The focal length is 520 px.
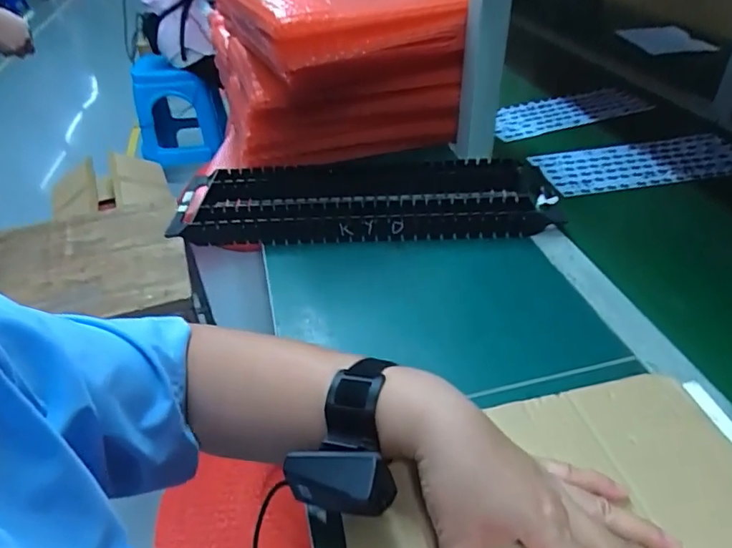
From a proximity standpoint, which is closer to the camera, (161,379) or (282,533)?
(161,379)

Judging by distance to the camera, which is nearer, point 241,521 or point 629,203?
point 629,203

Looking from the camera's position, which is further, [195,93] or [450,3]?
[195,93]

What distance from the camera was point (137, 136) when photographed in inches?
99.74

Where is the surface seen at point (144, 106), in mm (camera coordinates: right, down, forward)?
(-990, -747, 2303)

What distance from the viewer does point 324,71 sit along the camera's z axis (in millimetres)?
602

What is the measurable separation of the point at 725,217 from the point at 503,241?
0.395 meters

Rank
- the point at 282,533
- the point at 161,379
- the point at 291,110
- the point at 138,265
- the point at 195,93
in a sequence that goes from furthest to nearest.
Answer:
the point at 195,93, the point at 138,265, the point at 282,533, the point at 291,110, the point at 161,379

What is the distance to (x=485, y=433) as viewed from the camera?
31.8 cm

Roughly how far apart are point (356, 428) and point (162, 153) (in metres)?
2.255

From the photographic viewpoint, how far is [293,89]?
621 mm

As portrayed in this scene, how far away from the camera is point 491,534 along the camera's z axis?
0.291 metres

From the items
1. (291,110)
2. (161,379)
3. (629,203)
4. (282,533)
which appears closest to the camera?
(161,379)

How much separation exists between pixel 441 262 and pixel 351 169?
0.190m

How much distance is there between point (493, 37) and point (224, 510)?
0.886 meters

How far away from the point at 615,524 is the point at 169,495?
834 millimetres

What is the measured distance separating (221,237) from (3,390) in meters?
0.378

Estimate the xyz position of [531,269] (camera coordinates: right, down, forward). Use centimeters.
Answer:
(18.4, -0.5, 57.1)

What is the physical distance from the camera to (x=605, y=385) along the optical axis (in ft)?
1.380

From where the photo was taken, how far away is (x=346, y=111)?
69.8cm

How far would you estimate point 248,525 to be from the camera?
35.90 inches

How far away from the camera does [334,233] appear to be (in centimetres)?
59.6

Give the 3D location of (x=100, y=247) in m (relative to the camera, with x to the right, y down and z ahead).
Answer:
(-0.580, -0.059, 1.127)
